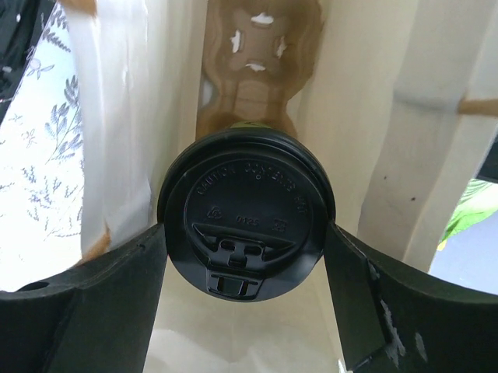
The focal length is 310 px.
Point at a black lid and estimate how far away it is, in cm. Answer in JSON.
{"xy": [246, 209], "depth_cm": 14.2}
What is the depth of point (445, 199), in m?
0.12
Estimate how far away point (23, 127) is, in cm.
27.1
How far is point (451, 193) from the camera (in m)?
0.11
